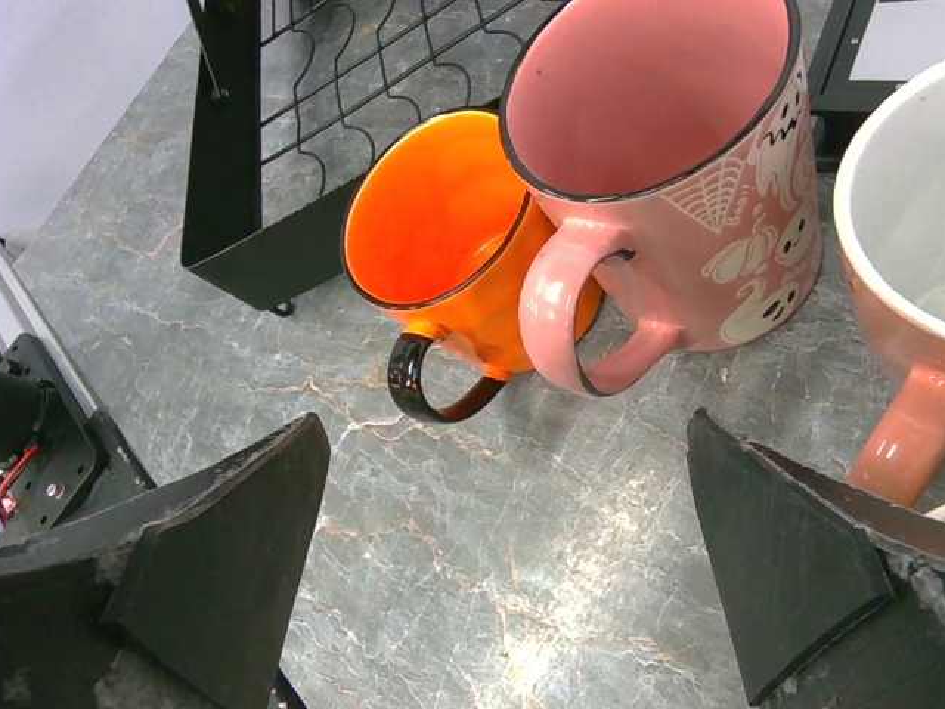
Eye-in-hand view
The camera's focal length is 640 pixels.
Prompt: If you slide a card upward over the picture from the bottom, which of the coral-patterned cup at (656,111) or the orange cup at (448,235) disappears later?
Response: The coral-patterned cup

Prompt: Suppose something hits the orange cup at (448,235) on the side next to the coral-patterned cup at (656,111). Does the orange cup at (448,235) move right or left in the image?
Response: Left

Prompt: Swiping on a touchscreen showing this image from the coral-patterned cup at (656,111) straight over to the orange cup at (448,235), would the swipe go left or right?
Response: Left

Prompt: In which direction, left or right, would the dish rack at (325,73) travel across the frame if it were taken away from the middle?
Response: Left

